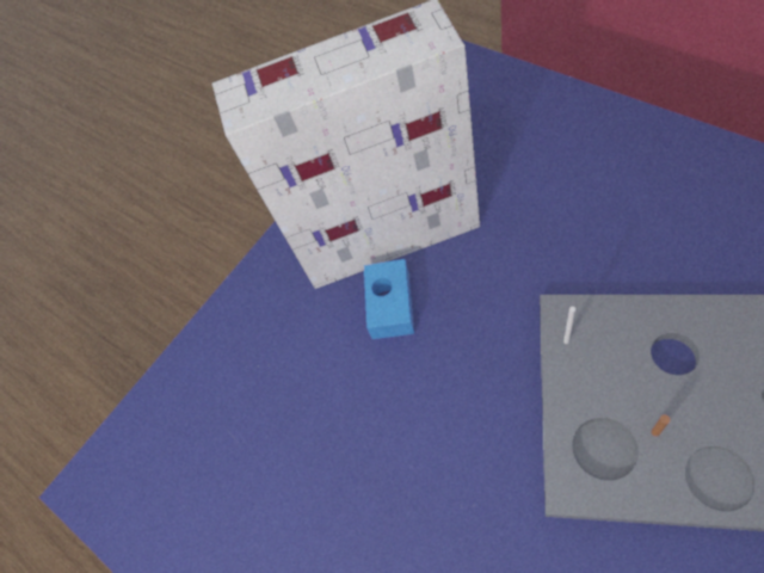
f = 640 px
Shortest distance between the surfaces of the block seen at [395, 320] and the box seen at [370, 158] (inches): 0.4
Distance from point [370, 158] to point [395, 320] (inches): 6.1
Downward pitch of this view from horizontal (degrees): 60
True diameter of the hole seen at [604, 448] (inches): 2.0
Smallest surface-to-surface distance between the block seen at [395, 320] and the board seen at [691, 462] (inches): 4.6
